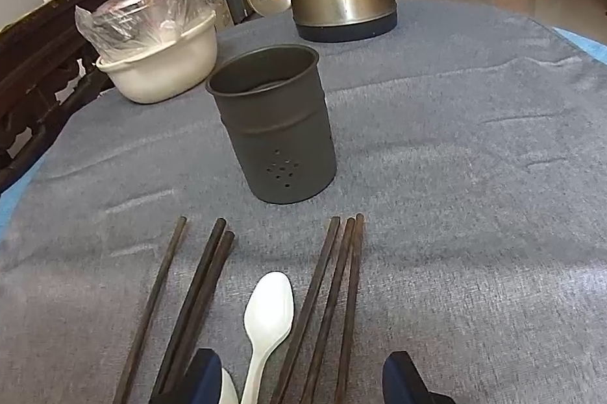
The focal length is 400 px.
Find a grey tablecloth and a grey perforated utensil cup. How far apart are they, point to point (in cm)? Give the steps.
Grey tablecloth: at (520, 217), depth ~ 24.7 cm
Grey perforated utensil cup: at (273, 126), depth ~ 24.6 cm
Offset across the image ~ 18.0 cm
Depth offset = 24.7 - 24.6 = 0.1 cm
Straight-line distance = sqrt(offset across the image**2 + depth offset**2) = sqrt(18.0**2 + 0.1**2) = 18.0 cm
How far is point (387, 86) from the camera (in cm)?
39.0
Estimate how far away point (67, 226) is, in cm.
35.4
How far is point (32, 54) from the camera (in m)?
0.471
